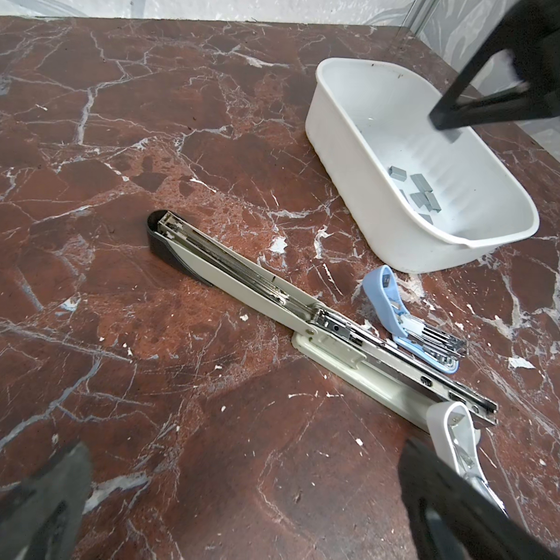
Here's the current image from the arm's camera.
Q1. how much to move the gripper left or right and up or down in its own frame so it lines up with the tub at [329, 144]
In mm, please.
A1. It's 95 mm to the right and 56 mm up.

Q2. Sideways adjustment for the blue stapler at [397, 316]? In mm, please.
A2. Best guess: 127 mm to the right.

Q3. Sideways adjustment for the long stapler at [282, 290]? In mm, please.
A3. Best guess: 32 mm to the right.

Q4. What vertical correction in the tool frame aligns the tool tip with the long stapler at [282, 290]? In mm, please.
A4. Shift 26 mm down.

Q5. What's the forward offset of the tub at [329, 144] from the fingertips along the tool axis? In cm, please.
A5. Roughly 29.3 cm ahead of the tips.

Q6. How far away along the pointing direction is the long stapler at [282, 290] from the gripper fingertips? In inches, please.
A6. Something like 5.7 in.

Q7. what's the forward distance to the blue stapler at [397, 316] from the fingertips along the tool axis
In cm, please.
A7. Estimated 15.2 cm.

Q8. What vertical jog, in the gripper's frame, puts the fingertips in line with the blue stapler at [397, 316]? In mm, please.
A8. The gripper should go 53 mm down.

